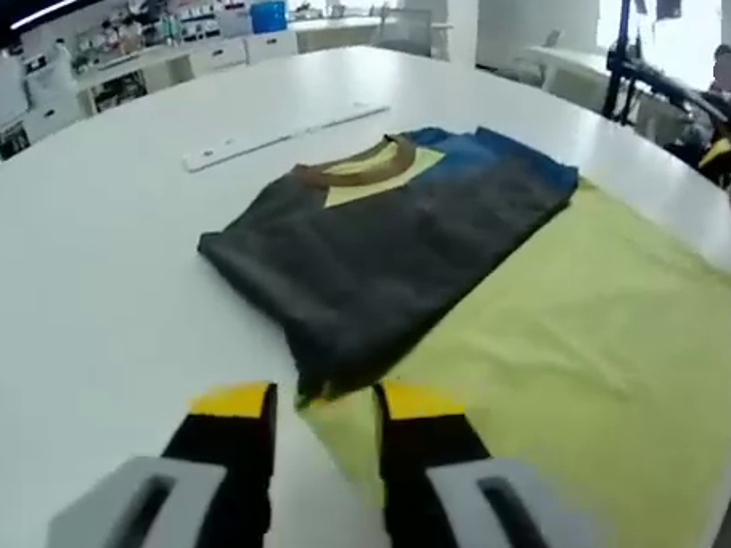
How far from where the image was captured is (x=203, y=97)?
563mm

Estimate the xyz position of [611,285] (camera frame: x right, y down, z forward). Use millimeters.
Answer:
(189, 13, 210)

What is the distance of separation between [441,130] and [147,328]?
366 mm

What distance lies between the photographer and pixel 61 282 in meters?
0.198

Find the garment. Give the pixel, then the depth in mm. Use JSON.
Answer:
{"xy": [391, 243], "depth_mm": 231}

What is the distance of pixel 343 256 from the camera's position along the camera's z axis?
0.725ft

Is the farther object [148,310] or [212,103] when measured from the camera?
[212,103]

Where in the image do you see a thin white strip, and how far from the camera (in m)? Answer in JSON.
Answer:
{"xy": [286, 134], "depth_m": 0.386}

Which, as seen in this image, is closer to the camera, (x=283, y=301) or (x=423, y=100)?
(x=283, y=301)

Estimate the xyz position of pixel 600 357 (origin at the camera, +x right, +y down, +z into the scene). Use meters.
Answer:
(0.146, 0.054, 0.168)

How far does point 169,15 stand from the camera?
11.859 feet

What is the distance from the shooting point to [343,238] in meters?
0.234

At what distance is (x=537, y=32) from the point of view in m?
3.194

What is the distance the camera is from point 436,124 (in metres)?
0.415

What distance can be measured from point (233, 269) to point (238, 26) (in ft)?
8.963

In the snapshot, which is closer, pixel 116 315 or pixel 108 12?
pixel 116 315

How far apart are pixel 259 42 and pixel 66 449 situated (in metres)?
2.440

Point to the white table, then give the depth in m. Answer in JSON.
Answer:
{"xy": [39, 283], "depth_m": 0.194}

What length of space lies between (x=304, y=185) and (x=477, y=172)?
0.166 metres

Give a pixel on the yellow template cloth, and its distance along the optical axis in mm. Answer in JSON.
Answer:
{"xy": [583, 347], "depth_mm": 174}

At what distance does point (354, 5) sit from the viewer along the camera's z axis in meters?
4.260
